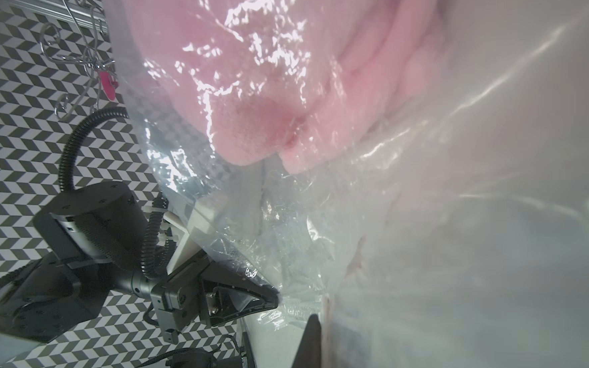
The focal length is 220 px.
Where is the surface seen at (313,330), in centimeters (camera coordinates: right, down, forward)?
(0.6, 4.5, 7.3)

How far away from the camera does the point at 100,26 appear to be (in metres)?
0.56

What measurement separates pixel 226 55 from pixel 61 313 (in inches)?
13.08

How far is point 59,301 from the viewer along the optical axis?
9.62 inches

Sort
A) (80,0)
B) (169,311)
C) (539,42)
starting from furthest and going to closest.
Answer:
(80,0) → (169,311) → (539,42)

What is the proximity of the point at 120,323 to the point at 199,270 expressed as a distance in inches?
23.65

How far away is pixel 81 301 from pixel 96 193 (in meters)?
0.12

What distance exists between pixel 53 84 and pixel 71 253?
0.60m

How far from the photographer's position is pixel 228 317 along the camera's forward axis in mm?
250

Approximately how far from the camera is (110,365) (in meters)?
0.62

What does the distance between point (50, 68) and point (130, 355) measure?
2.392 ft

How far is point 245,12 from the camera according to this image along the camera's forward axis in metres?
0.07

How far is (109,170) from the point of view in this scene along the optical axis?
652 mm

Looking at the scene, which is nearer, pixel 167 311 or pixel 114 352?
pixel 167 311

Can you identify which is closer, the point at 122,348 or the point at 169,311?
the point at 169,311

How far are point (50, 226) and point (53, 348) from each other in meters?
0.59

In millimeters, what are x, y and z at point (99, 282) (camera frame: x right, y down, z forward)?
(-220, 105, 263)

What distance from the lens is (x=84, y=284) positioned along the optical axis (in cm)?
25.4

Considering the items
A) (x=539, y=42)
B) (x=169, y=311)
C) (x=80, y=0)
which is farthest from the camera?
(x=80, y=0)

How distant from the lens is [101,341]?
60.7 centimetres

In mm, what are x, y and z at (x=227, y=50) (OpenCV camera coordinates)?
(-23, -42, 79)

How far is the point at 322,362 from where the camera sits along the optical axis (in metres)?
0.07
